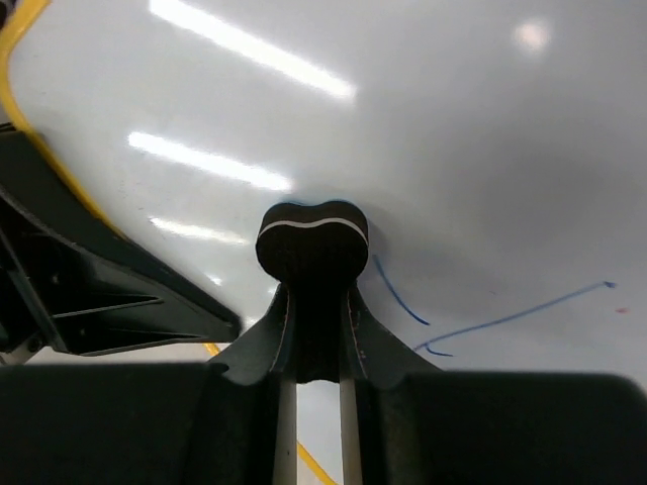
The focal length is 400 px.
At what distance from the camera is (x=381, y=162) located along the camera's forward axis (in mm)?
134

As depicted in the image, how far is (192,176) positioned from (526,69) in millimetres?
117

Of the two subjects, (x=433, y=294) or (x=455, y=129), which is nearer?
(x=455, y=129)

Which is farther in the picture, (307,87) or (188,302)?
(188,302)

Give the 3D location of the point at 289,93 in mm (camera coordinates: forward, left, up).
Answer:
(129, 12, 51)

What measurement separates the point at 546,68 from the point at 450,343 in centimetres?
10.3

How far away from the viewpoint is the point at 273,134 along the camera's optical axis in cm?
13.6

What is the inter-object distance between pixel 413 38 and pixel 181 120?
83 millimetres

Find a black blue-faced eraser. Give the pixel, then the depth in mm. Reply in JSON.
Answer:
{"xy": [311, 241], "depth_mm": 129}

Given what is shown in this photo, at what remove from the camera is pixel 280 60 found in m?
0.125

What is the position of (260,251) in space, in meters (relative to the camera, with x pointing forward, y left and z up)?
(0.132, 0.021, -0.001)

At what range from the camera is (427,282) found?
15.0cm

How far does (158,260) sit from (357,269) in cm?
9.4

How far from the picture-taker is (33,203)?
0.150 metres

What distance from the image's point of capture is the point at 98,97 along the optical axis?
0.465ft

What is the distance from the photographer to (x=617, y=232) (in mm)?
130

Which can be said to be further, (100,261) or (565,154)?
(100,261)

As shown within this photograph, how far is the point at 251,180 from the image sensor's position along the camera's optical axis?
0.476 ft
